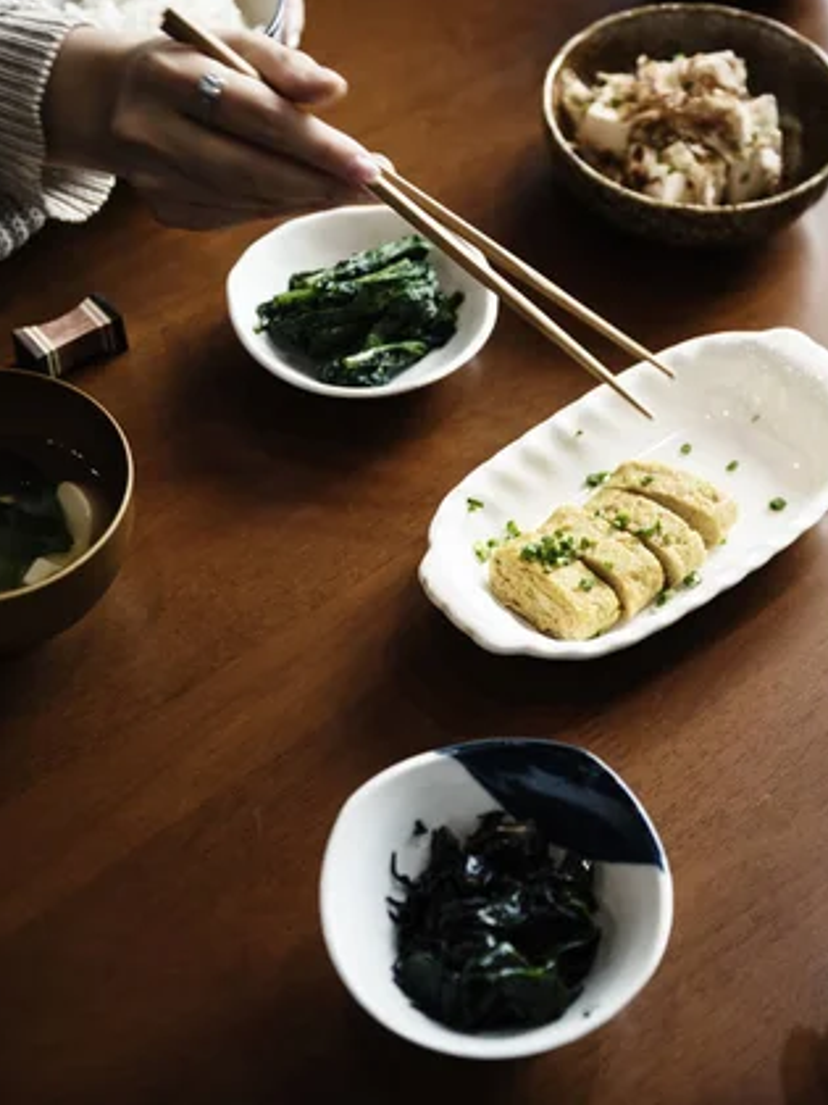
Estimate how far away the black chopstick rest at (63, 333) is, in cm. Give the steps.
Opposite edges: (16, 363), (122, 316)
Physical span ≈ 5.0 cm
Span in pixels = √((122 − 16)² + (363 − 316)²) = 116 px
Focal length ≈ 1530 px
Distance = focal length × physical span ÷ span in pixels = 1530 × 5.0 ÷ 116 = 65.9 cm
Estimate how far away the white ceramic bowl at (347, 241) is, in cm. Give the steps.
Opposite edges: (225, 303), (499, 303)
Physical span ≈ 12.3 cm
Span in pixels = 499 − 225 = 274 px
Distance = focal length × physical span ÷ span in pixels = 1530 × 12.3 ÷ 274 = 68.7 cm
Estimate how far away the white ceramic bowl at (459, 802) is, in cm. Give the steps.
Opposite edges: (317, 898), (672, 898)
Physical span ≈ 11.5 cm
Span in pixels = 672 − 317 = 355 px
Distance = focal length × physical span ÷ span in pixels = 1530 × 11.5 ÷ 355 = 49.6 cm
